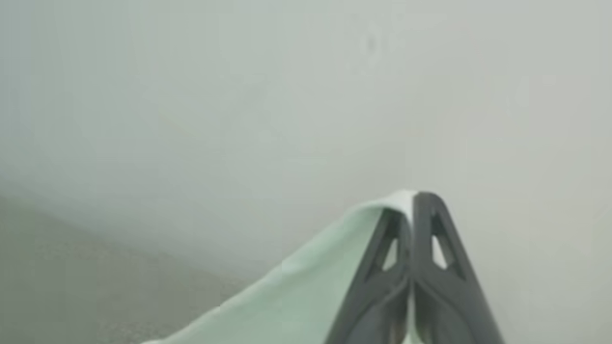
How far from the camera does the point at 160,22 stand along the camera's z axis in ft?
1.701

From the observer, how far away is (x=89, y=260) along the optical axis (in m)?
0.424

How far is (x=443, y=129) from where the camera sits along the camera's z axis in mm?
560

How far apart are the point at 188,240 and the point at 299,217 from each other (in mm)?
135

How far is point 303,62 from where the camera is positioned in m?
0.532

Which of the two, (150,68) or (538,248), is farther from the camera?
(538,248)

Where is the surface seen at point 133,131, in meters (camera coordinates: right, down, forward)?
(-0.182, -0.043, 0.554)

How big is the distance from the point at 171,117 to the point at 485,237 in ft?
1.386

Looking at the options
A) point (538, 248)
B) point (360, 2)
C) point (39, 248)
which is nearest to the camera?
point (39, 248)

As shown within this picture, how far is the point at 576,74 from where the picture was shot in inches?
21.26

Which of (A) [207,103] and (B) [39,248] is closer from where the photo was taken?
(B) [39,248]

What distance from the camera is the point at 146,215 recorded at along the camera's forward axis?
58.7 centimetres

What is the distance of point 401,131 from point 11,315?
405 mm

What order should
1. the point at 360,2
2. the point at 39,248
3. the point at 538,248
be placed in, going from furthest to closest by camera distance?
1. the point at 538,248
2. the point at 360,2
3. the point at 39,248

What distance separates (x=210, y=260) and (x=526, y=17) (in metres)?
0.486

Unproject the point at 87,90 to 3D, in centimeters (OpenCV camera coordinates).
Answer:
(-22.1, -8.4, 53.9)

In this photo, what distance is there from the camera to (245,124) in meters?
0.554

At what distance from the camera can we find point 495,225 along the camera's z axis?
0.606 m

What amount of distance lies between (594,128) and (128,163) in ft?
1.893

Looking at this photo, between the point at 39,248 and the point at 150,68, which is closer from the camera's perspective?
the point at 39,248

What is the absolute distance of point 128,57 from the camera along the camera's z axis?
1.733ft

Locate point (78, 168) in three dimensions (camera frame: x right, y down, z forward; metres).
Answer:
(-0.243, -0.003, 0.566)

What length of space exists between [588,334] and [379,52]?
0.574 meters
